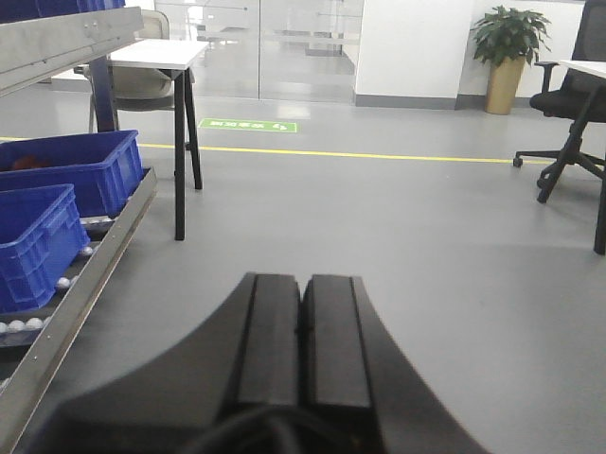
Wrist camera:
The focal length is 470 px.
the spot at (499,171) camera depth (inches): 117
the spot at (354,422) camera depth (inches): 3
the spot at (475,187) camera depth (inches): 106
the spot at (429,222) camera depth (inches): 89
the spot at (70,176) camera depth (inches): 50
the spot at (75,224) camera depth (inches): 44
